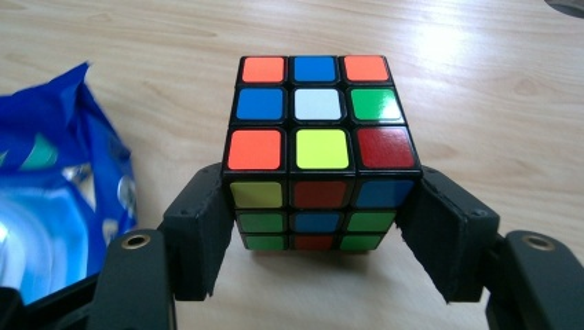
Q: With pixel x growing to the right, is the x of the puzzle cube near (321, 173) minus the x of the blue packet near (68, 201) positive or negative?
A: positive
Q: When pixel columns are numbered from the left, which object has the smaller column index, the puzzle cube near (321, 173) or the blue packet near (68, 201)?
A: the blue packet
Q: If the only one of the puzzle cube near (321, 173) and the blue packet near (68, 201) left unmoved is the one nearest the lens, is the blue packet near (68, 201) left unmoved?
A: no
